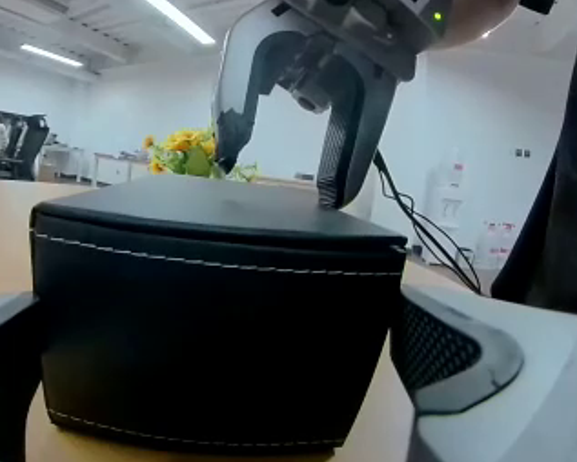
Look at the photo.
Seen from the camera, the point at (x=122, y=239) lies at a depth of 3.2 inches.
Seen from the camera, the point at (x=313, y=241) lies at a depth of 3.9 inches.
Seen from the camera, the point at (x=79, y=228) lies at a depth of 3.0 inches.
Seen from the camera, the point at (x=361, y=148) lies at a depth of 6.0 inches.
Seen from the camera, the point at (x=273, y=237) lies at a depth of 3.8 inches.
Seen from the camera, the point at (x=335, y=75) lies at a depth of 5.9 inches.
